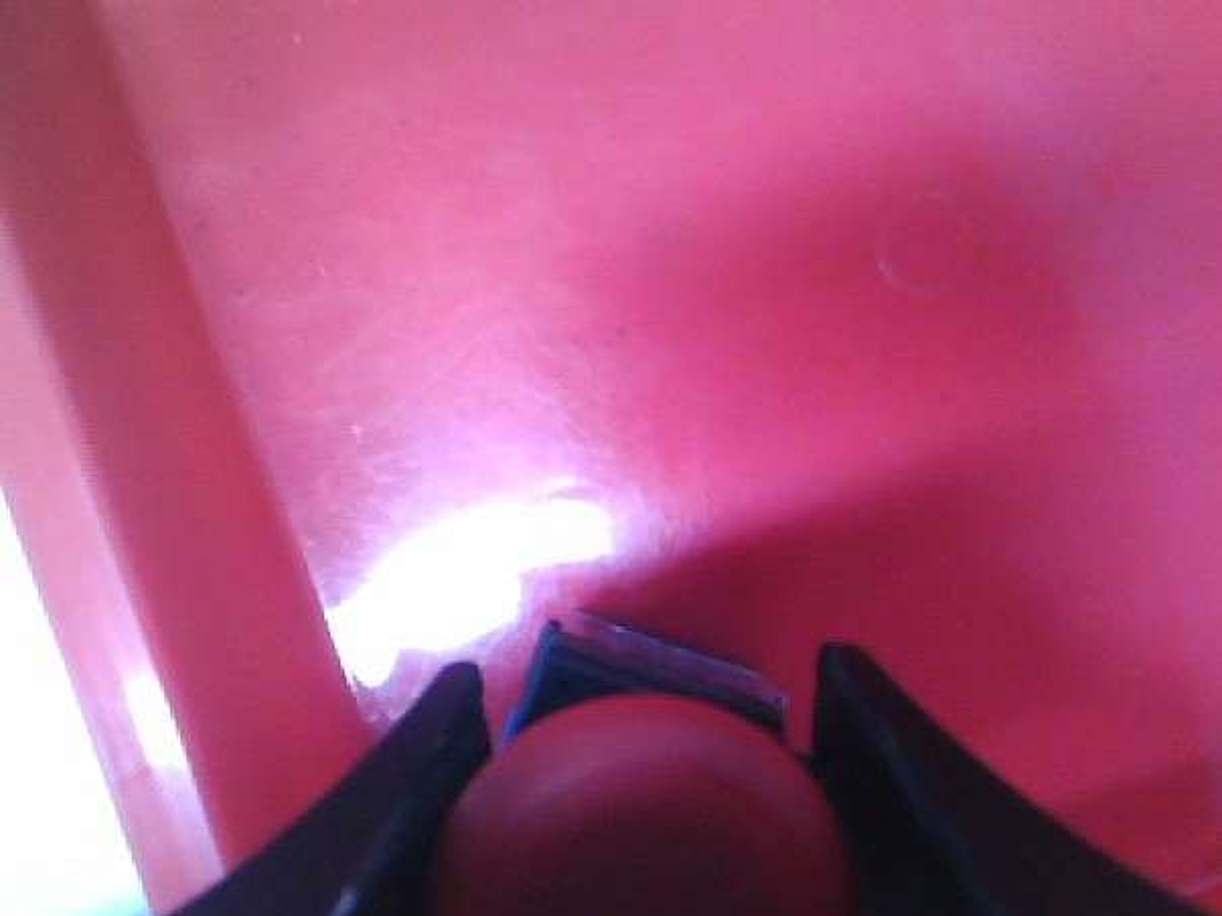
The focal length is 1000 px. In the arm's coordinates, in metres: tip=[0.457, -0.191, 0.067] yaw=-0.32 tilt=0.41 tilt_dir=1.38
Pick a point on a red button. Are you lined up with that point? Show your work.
Red button: at (645, 829)
Spot straight below the gripper: (668, 736)
Error right in the picture: about 0.000 m
Error up in the picture: about 0.000 m
Picture right, in the arm's axes = (cos(yaw), sin(yaw)) = (cos(-0.32), sin(-0.32)) = (0.949, -0.315)
Picture up, in the arm's axes = (-sin(yaw), cos(yaw)) = (0.315, 0.949)
Move = error right * picture right + error up * picture up = 0.000 * (0.949, -0.315) + 0.000 * (0.315, 0.949) = (0.000, 0.000) m
New position = tip + move = (0.457, -0.191) + (0.000, 0.000) = (0.457, -0.191) m
Distance to move = sqrt(0.000^2 + 0.000^2) = 0.000 m
Lined up (within 0.02 m)? 0.000 < 0.02, so yes
